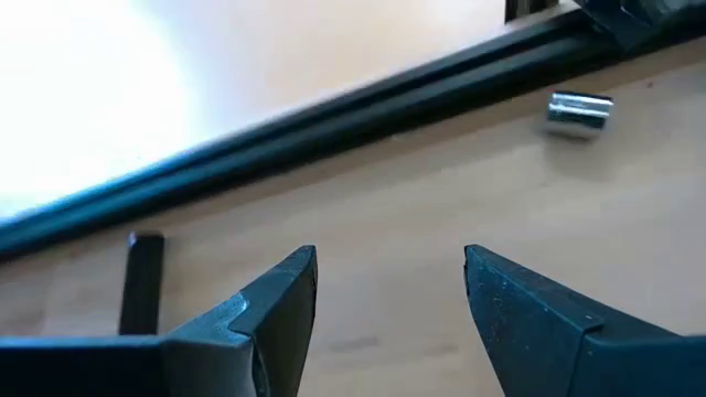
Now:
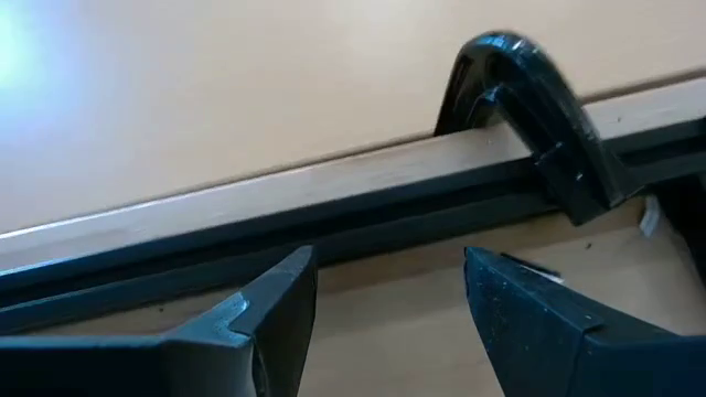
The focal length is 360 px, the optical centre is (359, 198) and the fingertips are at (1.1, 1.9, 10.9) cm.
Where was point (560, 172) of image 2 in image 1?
[602, 11]
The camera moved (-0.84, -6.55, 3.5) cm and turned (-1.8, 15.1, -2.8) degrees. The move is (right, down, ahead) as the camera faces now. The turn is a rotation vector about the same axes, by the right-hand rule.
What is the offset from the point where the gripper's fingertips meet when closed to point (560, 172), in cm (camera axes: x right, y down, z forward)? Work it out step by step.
In image 1: (602, 11)
Lens distortion: small
Corrected for the turn = (602, 11) rotated by (1.8, -15.1, 2.8) degrees = (493, 30)
Parallax in y = 30 - 172 = -142 px
Pixels from centre = 30 - 198 = -168 px
Depth = (focal length × move down - pixels from centre × move ahead) / parallax = (360 × (-6.55) - (-168) × 3.5) / (-142) = (-2358 - (-588)) / (-142) = -1770 / (-142) = 12.5 cm
Right of the camera = (x - centre x) × depth / focal length = (560 - 359) × 12.5 / 360 = 7.0 cm
Down from the camera = (y - centre y) × depth / focal length = (172 - 198) × 12.5 / 360 = -0.9 cm
From the fingertips = (right, down, depth) - fingertips = (7.0, -0.9, 12.5) - (1.1, 1.9, 10.9) = (5.9, -2.8, 1.6) cm
Between the fingers? no
